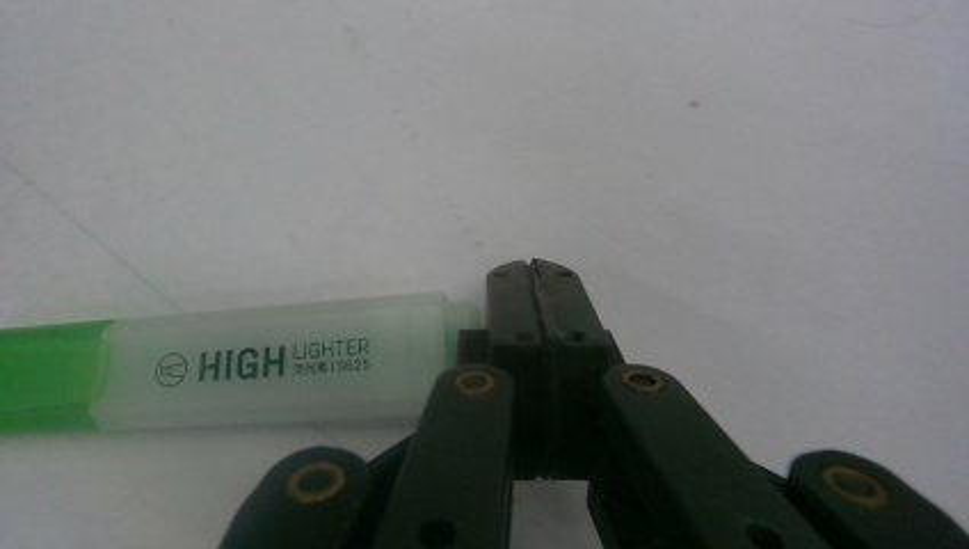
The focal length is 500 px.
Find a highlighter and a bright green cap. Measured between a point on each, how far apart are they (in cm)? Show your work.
Highlighter: pixel (337, 360), depth ≈ 10.3 cm
Bright green cap: pixel (51, 355), depth ≈ 10.8 cm
Gap across the image ≈ 6.5 cm
Depth gap = 10.8 − 10.3 = 0.5 cm
Total distance = √(gap across the image² + depth gap²) = √(6.5² + 0.5²) = 6.5 cm
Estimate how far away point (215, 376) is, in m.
0.10
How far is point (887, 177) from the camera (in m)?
0.13
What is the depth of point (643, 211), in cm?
12.6
